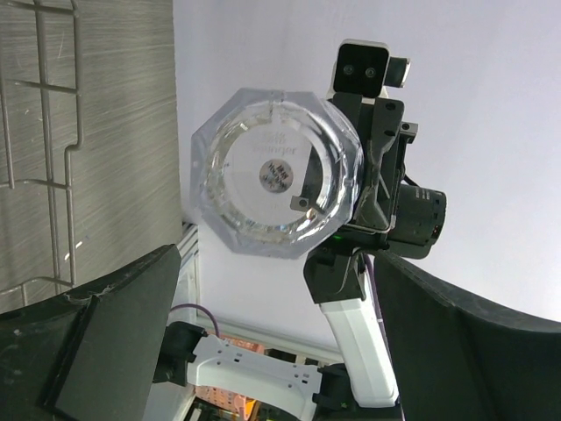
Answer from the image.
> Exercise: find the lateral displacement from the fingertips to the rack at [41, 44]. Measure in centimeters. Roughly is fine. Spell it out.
Left by twenty centimetres
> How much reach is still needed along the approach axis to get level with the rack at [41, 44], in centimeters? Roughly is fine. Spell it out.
Twenty centimetres
